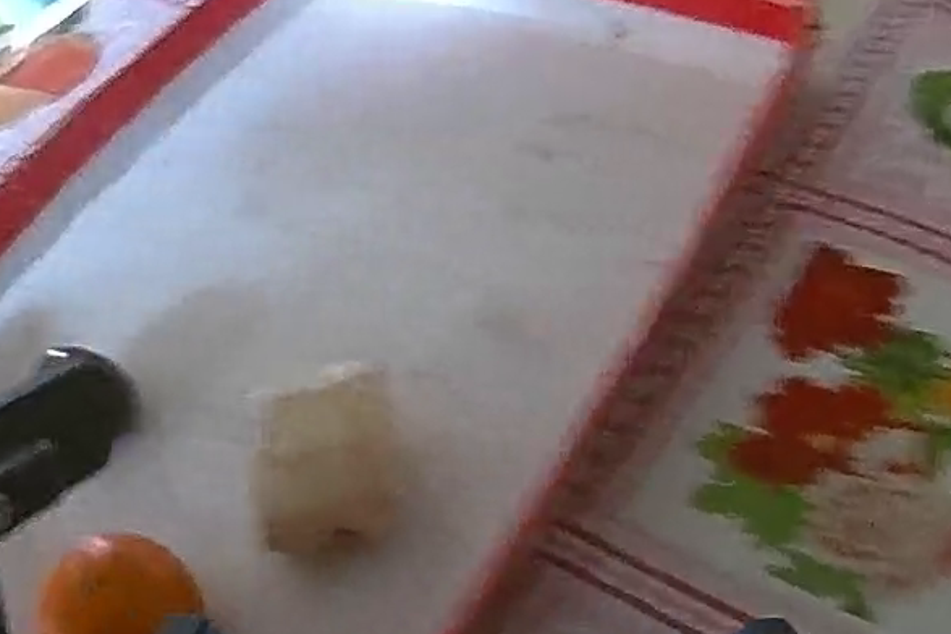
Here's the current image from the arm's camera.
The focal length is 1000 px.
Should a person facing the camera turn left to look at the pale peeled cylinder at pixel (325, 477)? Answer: No.
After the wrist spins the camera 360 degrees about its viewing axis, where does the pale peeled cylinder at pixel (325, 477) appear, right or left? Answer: Left.
